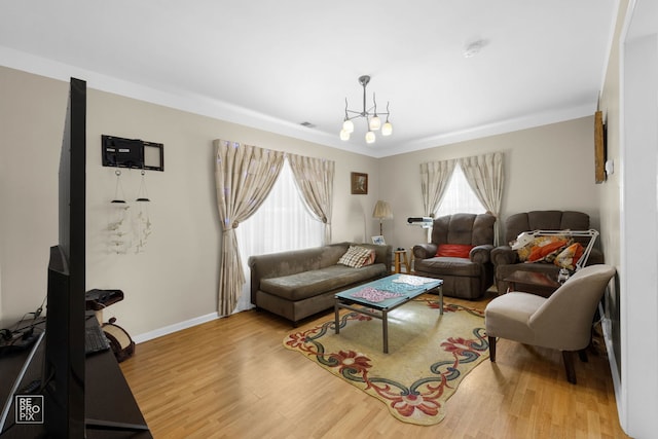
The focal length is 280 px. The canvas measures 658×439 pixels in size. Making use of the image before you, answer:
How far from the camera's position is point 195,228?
126 inches

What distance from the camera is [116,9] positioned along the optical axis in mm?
1848

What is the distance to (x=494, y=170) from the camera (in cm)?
439

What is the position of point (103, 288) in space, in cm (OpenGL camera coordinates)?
(-211, -64, -259)

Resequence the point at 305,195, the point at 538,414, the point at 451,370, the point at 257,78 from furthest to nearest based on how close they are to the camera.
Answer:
1. the point at 305,195
2. the point at 257,78
3. the point at 451,370
4. the point at 538,414

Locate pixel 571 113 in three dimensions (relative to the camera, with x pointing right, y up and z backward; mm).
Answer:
(3288, 1438, -3764)

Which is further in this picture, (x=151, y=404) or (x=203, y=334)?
(x=203, y=334)

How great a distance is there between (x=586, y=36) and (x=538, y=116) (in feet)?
6.69

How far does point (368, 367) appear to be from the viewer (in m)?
2.22

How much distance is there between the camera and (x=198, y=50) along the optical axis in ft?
7.59

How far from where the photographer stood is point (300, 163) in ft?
14.1

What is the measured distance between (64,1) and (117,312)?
2.46 m

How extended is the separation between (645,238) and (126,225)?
3870 millimetres

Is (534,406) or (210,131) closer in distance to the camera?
(534,406)

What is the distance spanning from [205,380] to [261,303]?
133 cm

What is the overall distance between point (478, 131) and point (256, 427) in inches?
193

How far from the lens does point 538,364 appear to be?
2.21 m

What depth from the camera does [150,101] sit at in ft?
9.47

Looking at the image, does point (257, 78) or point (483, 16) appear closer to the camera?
point (483, 16)

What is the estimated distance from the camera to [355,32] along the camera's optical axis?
2104mm

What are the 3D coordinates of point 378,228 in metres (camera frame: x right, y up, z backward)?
(1.07, -0.20, -5.93)

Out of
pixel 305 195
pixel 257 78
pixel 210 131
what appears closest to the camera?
pixel 257 78

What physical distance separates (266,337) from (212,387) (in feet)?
2.71
